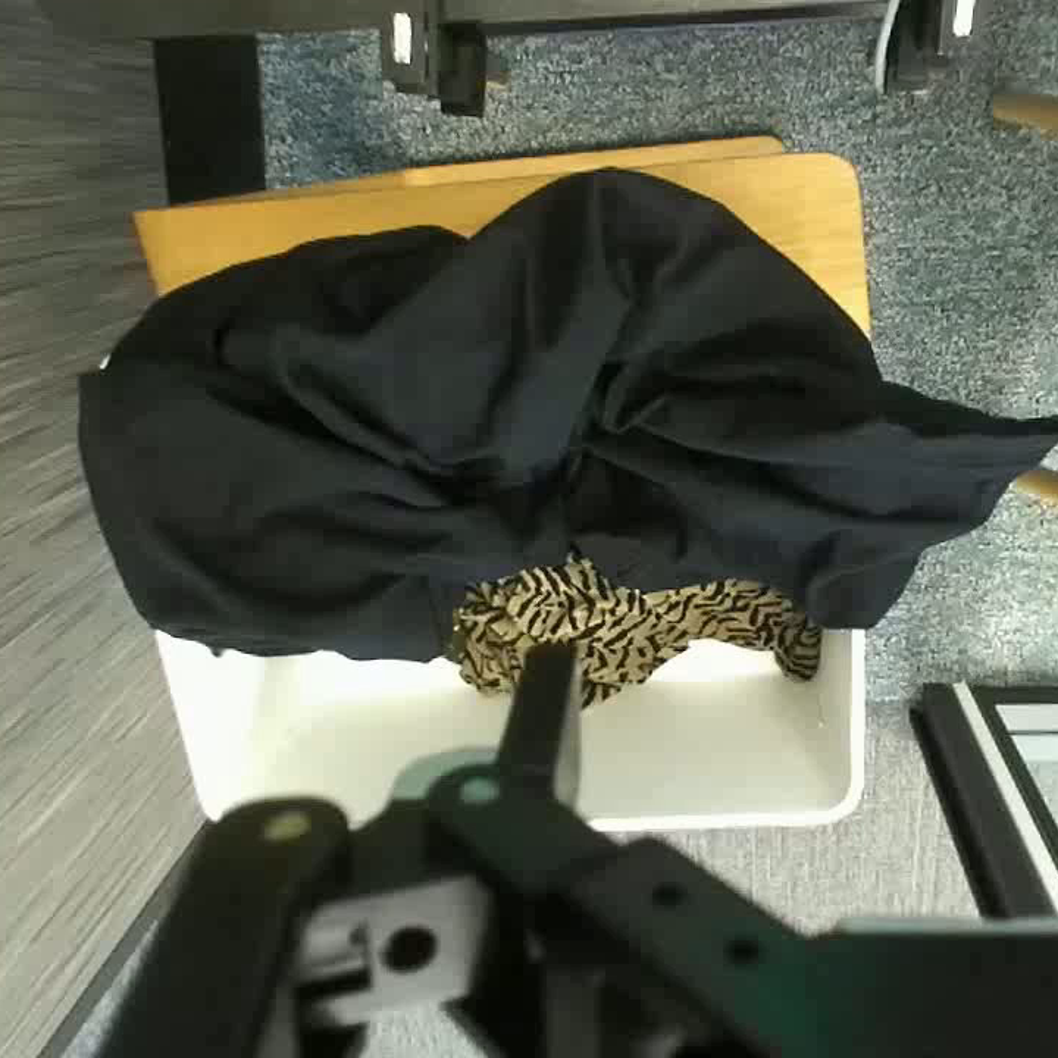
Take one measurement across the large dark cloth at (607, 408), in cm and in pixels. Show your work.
Physical span ≈ 36.8 cm
Endpoints: (79, 449), (904, 386)
Apparent span = √((904 − 79)² + (449 − 386)²) = 827 px
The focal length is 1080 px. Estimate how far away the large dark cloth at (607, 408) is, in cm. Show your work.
Depth = focal length × physical span / apparent span = 1080 × 36.8 / 827 = 48.1 cm
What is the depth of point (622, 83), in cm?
130.6
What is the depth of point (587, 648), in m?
0.695
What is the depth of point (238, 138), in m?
1.225
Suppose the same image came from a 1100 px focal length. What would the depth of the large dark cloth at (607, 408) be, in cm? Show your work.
Depth = focal length × physical span / apparent span = 1100 × 36.8 / 827 = 48.9 cm
